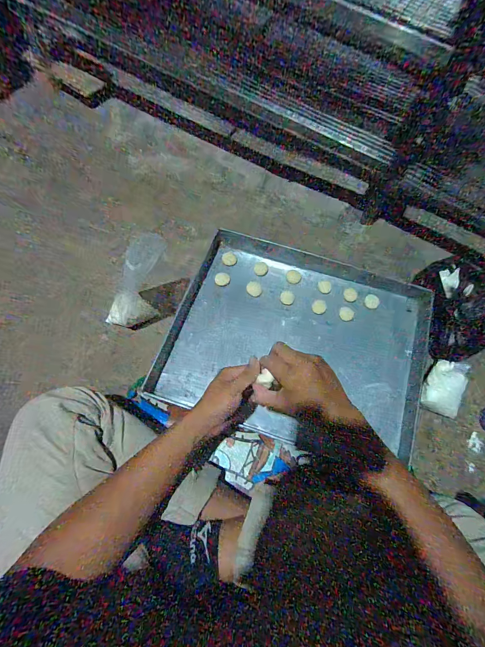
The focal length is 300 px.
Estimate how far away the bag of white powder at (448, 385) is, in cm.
62.0
